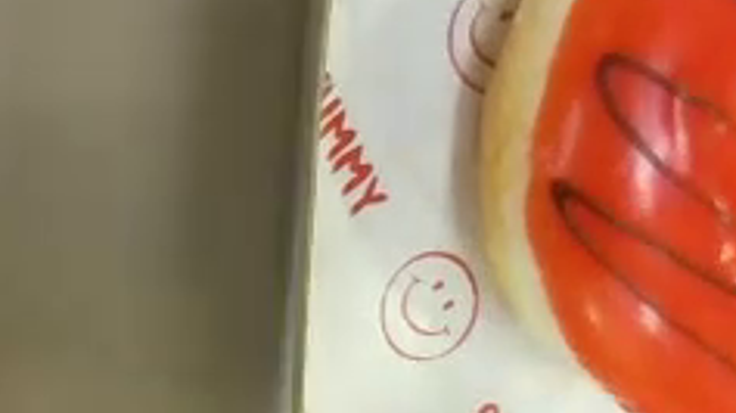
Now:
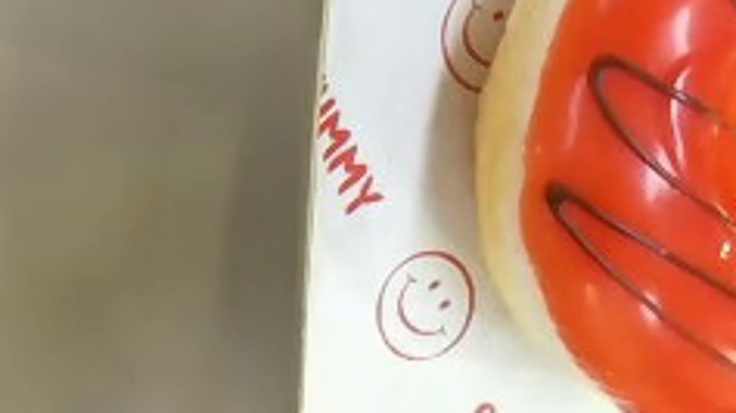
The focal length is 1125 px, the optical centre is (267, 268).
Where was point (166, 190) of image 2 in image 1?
[24, 31]
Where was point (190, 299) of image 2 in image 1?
[82, 216]
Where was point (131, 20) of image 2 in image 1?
out of view
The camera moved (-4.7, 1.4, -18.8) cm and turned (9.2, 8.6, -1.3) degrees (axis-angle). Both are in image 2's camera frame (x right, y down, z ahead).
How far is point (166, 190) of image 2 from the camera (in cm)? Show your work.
In image 1: (24, 31)
Lens distortion: small
Corrected for the turn = (24, 31) rotated by (-9.2, -8.6, 1.3) degrees = (-149, 202)
Parallax in x = -149 - 166 = -315 px
Pixels from centre = -149 - 267 = -416 px
Depth = (focal length * move right - pixels from centre * move ahead) / parallax = (1125 * (-4.7) - (-416) * (-18.8)) / (-315) = (-5287.5 - 7820.8) / (-315) = -13108.3 / (-315) = 41.6 cm
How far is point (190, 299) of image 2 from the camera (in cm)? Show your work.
In image 1: (82, 216)
Lens distortion: small
Corrected for the turn = (82, 216) rotated by (-9.2, -8.6, 1.3) degrees = (-100, 393)
Parallax in x = -100 - 190 = -290 px
Pixels from centre = -100 - 267 = -367 px
Depth = (focal length * move right - pixels from centre * move ahead) / parallax = (1125 * (-4.7) - (-367) * (-18.8)) / (-290) = (-5287.5 - 6899.6) / (-290) = -12187.1 / (-290) = 42.0 cm
